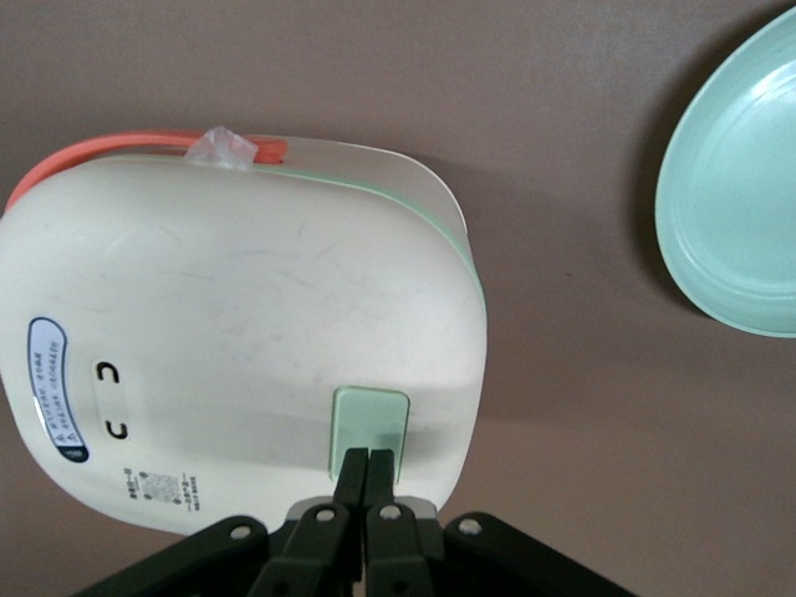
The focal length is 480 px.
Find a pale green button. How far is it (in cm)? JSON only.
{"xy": [368, 424], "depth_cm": 16.7}
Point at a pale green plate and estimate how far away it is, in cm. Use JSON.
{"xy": [735, 193], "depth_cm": 29.1}
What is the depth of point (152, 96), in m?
0.304
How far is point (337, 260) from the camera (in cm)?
14.9
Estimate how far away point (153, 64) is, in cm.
29.7
